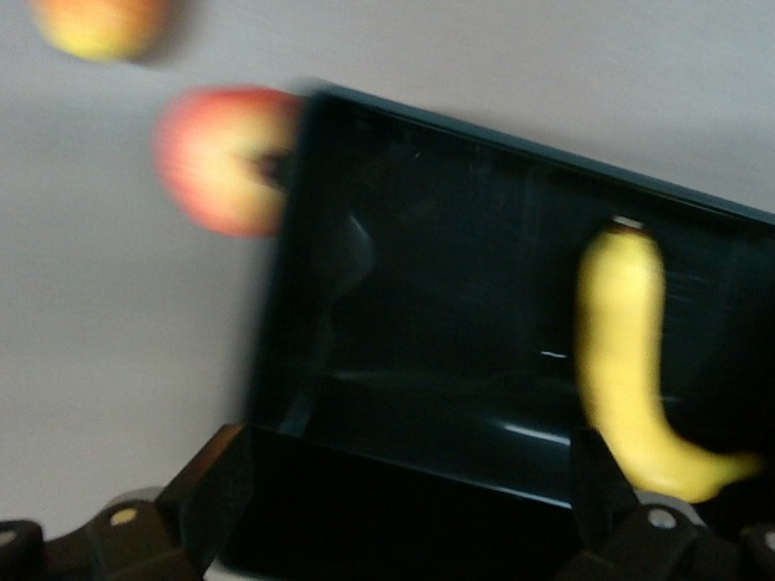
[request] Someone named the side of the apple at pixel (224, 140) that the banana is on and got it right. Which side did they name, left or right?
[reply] Right.
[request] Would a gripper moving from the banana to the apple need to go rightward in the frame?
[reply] No.
